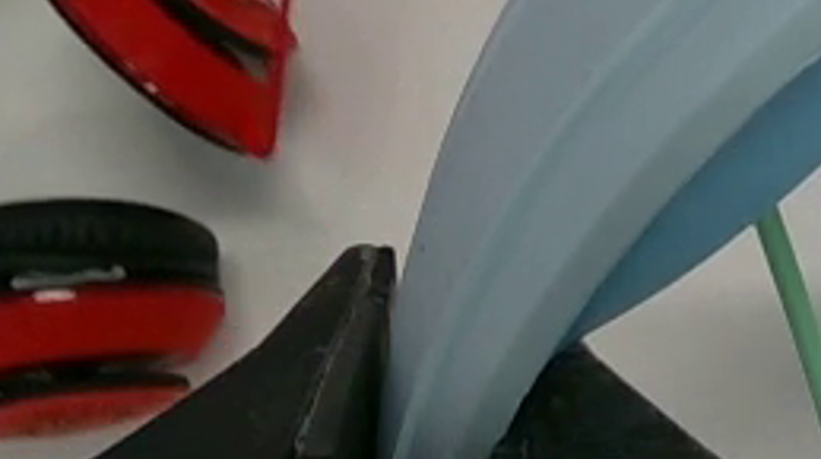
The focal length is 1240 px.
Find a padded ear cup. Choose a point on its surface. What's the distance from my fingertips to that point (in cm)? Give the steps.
Where the fingertips would meet: pixel (439, 273), depth ~ 14.9 cm
Padded ear cup: pixel (39, 302), depth ~ 31.6 cm
Forward = object depth - fingertip depth = 31.6 - 14.9 = 16.7 cm
Right of the fingertips ~ -10.9 cm
Down from the fingertips ~ 2.6 cm
Distance = sqrt(forward**2 + right**2 + down**2) = sqrt(16.7**2 + (-10.9)**2 + 2.6**2) = 20.1 cm
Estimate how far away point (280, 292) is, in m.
0.39
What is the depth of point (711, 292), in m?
0.35
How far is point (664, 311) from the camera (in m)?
0.35
